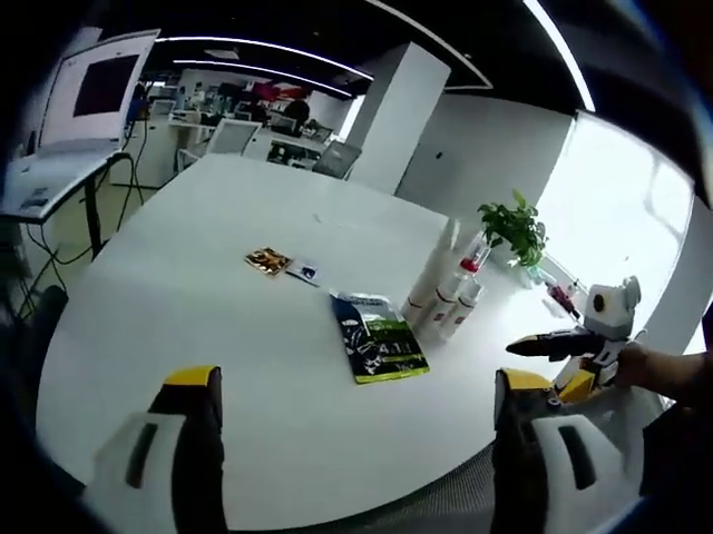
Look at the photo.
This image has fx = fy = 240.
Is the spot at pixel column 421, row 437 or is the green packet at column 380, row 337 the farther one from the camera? the green packet at column 380, row 337
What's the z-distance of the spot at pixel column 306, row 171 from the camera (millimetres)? 1029 mm
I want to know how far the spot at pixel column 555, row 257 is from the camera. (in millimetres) 1822 mm
